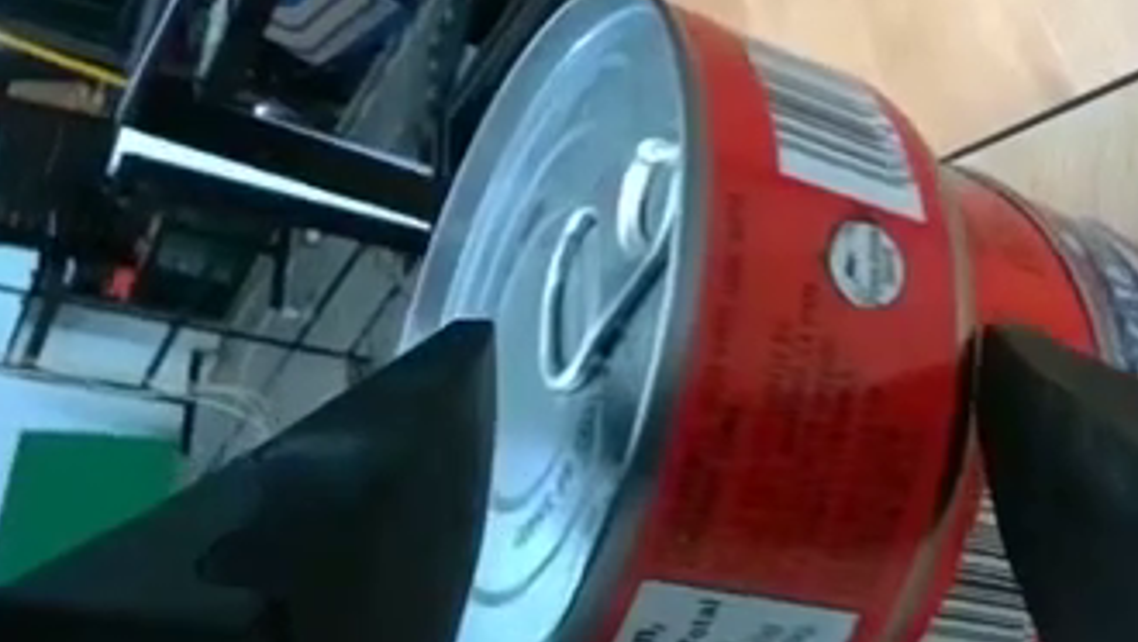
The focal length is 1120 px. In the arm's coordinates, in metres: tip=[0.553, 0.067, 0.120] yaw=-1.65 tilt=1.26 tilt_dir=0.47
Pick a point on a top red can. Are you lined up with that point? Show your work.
Top red can: at (725, 405)
Where the gripper would land if it went straight down: (751, 366)
Offset right in the picture ≈ 0.008 m (measured in the arm's xy plane; from this camera angle, the point appears left of the landing spot)
Offset up in the picture ≈ -0.008 m
Picture right, in the arm's axes = (cos(yaw), sin(yaw)) = (cos(-1.65), sin(-1.65)) = (-0.079, -0.997)
Picture up, in the arm's axes = (-sin(yaw), cos(yaw)) = (0.997, -0.079)
Move = offset right × picture right + offset up × picture up = 0.008 × (-0.079, -0.997) + (-0.008) × (0.997, -0.079) = (-0.009, -0.007) m
New position = tip + move = (0.553, 0.067) + (-0.009, -0.007) = (0.544, 0.060) m
Distance to move = √((-0.009)² + (-0.007)²) = 0.011 m
Lined up (within 0.02 m)? 0.011 < 0.02, so yes
